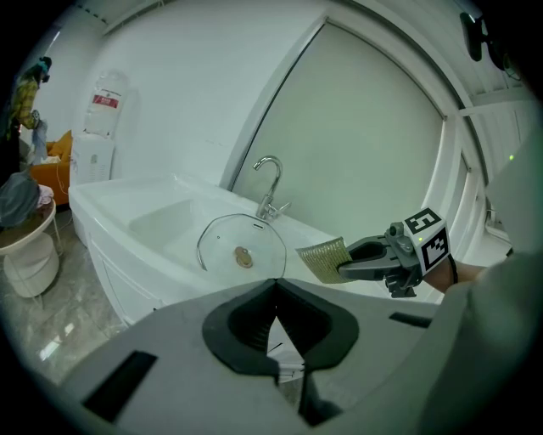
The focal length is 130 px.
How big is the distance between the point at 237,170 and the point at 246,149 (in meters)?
0.131

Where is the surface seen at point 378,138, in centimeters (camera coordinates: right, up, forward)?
(74.1, 55.1, 66.2)

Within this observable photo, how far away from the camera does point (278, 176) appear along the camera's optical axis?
52.9 centimetres

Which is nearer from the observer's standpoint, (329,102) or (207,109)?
(207,109)

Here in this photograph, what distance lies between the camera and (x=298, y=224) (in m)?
0.654

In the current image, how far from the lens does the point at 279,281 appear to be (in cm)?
9.6

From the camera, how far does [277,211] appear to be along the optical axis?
1.727 feet

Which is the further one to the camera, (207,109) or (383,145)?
(383,145)

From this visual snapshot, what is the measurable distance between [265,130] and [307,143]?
0.260 metres

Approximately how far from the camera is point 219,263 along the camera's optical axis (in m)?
0.411

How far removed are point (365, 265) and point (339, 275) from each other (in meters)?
0.052

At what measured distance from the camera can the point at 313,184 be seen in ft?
2.449

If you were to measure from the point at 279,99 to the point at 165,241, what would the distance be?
0.916 metres

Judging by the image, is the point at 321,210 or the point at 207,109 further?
the point at 321,210

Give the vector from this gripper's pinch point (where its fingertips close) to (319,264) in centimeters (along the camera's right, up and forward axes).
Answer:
(7.7, -3.5, 10.9)

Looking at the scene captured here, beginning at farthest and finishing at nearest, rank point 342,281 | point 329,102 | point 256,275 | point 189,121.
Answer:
point 329,102 → point 189,121 → point 256,275 → point 342,281

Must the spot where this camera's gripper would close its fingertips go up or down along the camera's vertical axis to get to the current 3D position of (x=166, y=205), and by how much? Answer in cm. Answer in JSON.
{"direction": "up", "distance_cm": 9.0}

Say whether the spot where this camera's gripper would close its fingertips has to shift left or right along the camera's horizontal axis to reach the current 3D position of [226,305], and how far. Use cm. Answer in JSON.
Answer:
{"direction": "left", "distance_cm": 3.4}

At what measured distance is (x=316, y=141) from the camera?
2.242 feet

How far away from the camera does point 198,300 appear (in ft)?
0.216

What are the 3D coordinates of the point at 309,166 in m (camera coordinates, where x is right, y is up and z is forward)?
(0.216, 0.296, 0.721)

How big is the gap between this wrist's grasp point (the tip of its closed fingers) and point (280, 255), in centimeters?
46.6

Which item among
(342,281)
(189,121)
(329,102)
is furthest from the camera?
(329,102)

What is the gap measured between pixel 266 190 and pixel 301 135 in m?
0.392

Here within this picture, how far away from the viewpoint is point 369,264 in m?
0.174

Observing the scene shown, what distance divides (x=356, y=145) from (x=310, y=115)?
13.73 inches

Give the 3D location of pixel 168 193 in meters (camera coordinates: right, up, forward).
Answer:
(-0.401, 0.090, 0.410)
